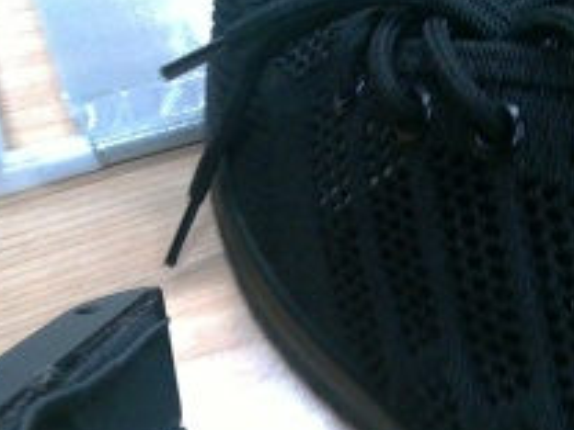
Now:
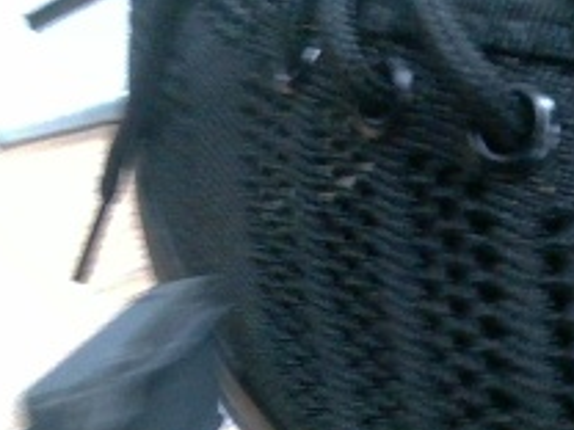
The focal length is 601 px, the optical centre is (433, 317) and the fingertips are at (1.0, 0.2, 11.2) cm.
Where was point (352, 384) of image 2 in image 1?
[394, 306]
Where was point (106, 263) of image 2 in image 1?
[193, 250]
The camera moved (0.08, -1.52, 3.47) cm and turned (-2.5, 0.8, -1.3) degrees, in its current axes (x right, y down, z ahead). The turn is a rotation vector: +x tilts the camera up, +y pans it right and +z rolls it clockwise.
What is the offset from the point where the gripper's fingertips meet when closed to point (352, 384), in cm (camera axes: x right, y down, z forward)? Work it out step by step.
Match in image 1: (394, 306)
Lens distortion: small
Corrected for the turn = (394, 306) rotated by (2.5, -0.8, 1.3) degrees = (386, 279)
Parallax in y = 279 - 384 = -105 px
Pixels from centre = 279 - 317 = -38 px
Depth = (focal length * move down - pixels from centre * move ahead) / parallax = (601 * (-1.52) - (-38) * 3.47) / (-105) = (-913.52 - (-131.86)) / (-105) = -781.66 / (-105) = 7.4 cm
Right of the camera = (x - centre x) * depth / focal length = (352 - 433) * 7.4 / 601 = -1.0 cm
Down from the camera = (y - centre y) * depth / focal length = (384 - 317) * 7.4 / 601 = 0.8 cm
From the fingertips = (right, down, depth) - fingertips = (-1.0, 0.8, 7.4) - (1.0, 0.2, 11.2) = (-2.0, 0.6, -3.8) cm
Between the fingers? maybe
